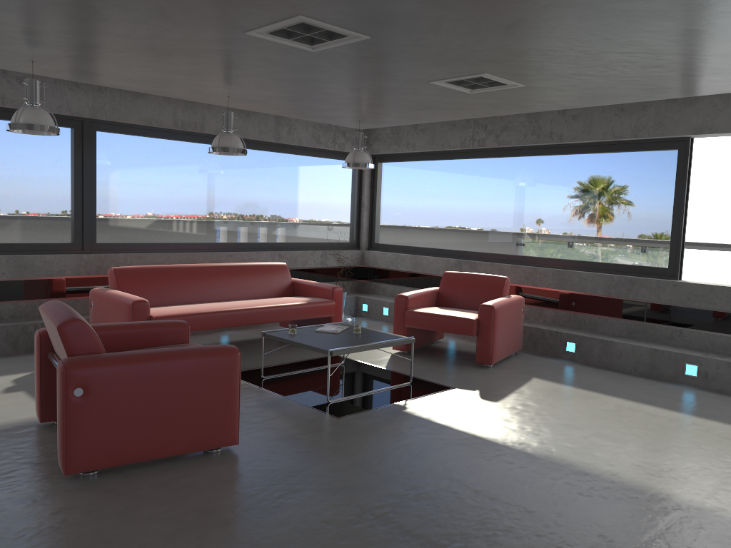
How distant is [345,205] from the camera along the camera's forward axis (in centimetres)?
981

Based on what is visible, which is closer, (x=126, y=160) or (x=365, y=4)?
(x=365, y=4)

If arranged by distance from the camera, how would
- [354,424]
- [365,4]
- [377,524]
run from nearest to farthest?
[377,524]
[365,4]
[354,424]

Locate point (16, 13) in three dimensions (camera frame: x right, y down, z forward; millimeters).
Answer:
(-2093, -1558, 3791)

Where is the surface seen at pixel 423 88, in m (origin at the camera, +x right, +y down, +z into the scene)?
(0.51, -1.62, 5.53)

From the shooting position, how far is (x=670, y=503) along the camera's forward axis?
3513 millimetres

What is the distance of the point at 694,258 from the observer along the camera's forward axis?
8737 millimetres

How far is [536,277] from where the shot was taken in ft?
25.5

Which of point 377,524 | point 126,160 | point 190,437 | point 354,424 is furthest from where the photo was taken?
point 126,160

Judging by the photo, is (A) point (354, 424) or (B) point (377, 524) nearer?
(B) point (377, 524)

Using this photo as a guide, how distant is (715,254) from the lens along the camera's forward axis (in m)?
8.54

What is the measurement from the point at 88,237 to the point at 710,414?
253 inches

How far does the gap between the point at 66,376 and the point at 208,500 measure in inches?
40.0

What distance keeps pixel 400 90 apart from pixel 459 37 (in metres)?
1.78

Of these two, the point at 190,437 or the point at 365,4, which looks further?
the point at 190,437

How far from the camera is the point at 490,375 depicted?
20.4 feet

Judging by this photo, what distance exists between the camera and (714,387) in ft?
19.7

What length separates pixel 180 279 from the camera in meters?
6.92

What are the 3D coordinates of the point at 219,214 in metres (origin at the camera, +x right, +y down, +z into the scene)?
(-1.91, -0.78, 8.30)

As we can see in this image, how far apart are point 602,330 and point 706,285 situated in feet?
3.98

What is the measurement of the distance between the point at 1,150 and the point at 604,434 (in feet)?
20.6

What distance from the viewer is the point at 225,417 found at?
3934 millimetres

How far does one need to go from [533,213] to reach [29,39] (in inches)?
227
